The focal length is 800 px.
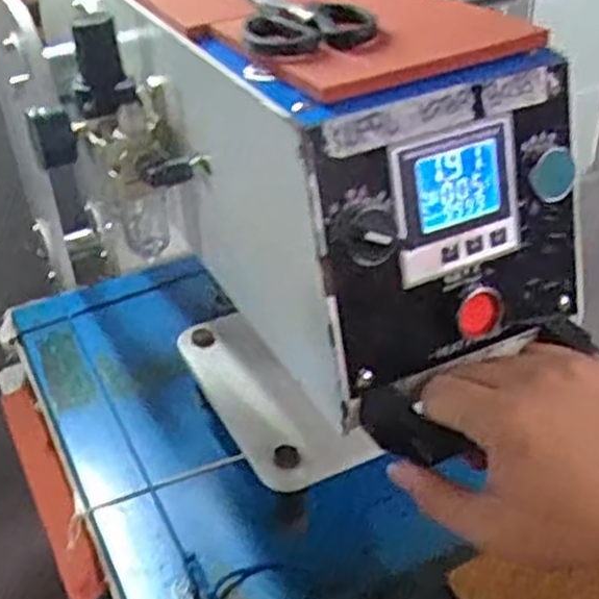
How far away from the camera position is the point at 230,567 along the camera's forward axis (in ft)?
1.806

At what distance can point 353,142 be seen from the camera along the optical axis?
0.369m

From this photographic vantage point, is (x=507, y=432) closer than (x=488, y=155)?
Yes

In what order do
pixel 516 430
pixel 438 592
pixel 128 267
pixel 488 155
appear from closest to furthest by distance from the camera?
pixel 516 430 → pixel 488 155 → pixel 438 592 → pixel 128 267

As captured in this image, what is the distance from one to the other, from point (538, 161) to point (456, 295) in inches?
3.06

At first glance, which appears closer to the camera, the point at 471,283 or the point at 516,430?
the point at 516,430

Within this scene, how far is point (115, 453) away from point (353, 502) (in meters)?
0.203

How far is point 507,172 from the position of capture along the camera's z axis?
410 millimetres

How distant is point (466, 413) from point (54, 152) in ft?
1.083

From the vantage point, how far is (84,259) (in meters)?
0.912

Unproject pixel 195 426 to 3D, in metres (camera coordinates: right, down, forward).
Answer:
(-0.088, 0.107, 0.672)

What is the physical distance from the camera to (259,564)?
1.814 feet

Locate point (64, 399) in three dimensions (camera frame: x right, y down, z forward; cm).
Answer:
(-21.0, 8.9, 70.6)

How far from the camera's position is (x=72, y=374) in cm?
72.8

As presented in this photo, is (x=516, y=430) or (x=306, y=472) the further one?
(x=306, y=472)

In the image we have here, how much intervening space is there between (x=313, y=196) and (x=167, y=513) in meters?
0.324

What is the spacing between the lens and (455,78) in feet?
1.286

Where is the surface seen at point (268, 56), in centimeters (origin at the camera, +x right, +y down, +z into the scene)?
(-1.6, -12.3, 40.7)

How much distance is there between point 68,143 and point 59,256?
35.4 centimetres

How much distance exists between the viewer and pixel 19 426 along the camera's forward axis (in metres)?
0.762

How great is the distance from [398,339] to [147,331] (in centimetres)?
40.7

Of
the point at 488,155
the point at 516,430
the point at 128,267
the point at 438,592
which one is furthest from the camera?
the point at 128,267

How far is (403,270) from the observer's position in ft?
1.309
